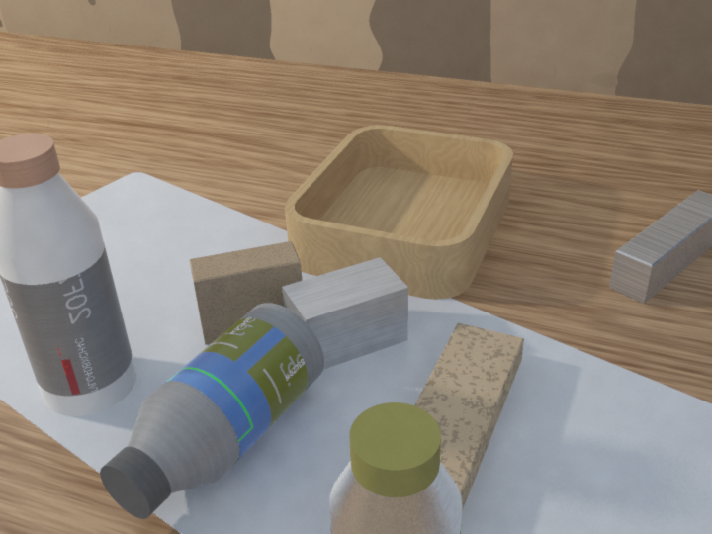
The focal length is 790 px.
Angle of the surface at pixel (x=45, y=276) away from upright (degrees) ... 0 degrees
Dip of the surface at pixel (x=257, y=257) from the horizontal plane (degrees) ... 0 degrees
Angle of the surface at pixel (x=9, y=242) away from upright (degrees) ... 24 degrees
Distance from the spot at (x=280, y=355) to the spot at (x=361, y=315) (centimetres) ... 6.5 centimetres
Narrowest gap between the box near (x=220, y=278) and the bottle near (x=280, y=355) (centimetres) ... 2.4 centimetres
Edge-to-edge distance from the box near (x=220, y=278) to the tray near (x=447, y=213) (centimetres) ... 3.1 centimetres
